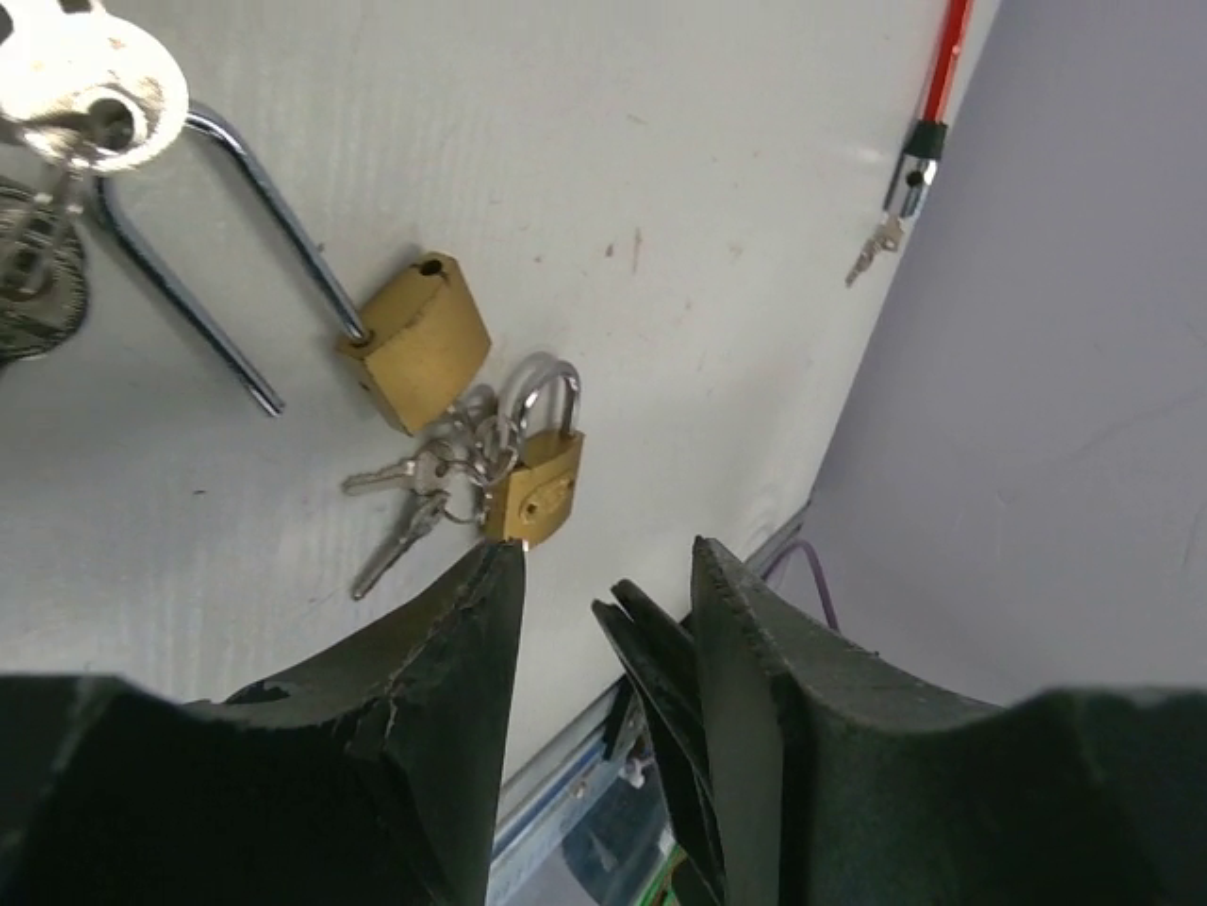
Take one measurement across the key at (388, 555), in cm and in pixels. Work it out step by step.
Real span: about 3.5 cm
Opposite edges: (353, 596), (445, 491)
Span in the image = sqrt((445 - 353)^2 + (596 - 491)^2) = 140 px
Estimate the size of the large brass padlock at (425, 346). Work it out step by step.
Real span: about 2.7 cm
Opposite edges: (384, 289), (460, 393)
Span in the image = sqrt((460 - 384)^2 + (393 - 289)^2) = 129 px
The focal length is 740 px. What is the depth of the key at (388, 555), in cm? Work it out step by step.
Depth = focal length * real span / span in the image = 740 * 3.5 / 140 = 18.5 cm
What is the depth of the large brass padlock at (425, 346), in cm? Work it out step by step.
Depth = focal length * real span / span in the image = 740 * 2.7 / 129 = 15.5 cm
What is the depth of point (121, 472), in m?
0.118
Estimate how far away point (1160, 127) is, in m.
0.561
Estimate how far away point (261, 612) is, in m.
0.157
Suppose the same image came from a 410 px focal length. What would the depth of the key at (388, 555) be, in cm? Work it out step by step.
Depth = focal length * real span / span in the image = 410 * 3.5 / 140 = 10.2 cm
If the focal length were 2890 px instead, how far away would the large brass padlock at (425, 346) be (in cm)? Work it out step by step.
Depth = focal length * real span / span in the image = 2890 * 2.7 / 129 = 60.5 cm
